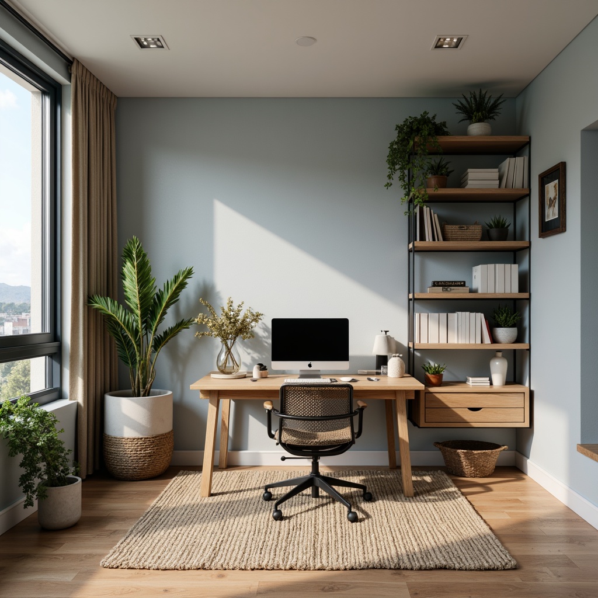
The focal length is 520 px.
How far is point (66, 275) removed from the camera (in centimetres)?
346

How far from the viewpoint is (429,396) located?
12.2 feet

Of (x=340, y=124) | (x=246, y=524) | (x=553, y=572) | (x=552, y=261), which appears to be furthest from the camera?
(x=340, y=124)

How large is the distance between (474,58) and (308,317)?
2107 mm

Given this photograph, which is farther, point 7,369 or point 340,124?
point 340,124

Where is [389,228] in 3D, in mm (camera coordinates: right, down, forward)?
(699, -550, 4062)

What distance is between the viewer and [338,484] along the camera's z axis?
3.15 metres

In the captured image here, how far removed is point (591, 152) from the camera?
305 cm

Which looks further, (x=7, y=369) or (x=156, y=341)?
(x=156, y=341)

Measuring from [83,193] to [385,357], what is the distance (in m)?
2.40

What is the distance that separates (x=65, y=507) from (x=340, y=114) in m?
3.26

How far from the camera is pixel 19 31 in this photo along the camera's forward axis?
9.64ft

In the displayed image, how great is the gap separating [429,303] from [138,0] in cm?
278

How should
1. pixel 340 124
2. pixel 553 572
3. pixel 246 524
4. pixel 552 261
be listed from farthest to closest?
pixel 340 124, pixel 552 261, pixel 246 524, pixel 553 572

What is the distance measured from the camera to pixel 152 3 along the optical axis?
2.81 metres

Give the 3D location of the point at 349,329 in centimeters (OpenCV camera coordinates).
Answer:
(39, 23, 404)

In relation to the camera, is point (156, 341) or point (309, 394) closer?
point (309, 394)

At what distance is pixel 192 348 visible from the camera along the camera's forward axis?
408 cm

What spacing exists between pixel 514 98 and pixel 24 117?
3510mm

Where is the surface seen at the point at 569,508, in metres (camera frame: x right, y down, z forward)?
(1.62, 1.26, 3.14)

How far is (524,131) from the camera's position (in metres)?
3.94

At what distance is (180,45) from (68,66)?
2.64 feet

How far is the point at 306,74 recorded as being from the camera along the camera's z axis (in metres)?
3.68
